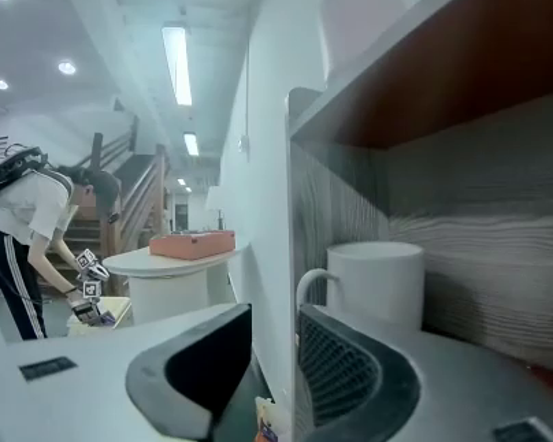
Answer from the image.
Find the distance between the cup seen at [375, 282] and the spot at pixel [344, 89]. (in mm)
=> 136 millimetres
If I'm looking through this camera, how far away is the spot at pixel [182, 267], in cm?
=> 60.3 centimetres
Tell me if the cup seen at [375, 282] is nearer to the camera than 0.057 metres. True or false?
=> false
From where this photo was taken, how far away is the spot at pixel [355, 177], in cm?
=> 22.6 centimetres
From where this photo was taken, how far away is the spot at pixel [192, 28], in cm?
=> 142.4 centimetres
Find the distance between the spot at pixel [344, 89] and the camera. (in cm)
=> 11.5 centimetres
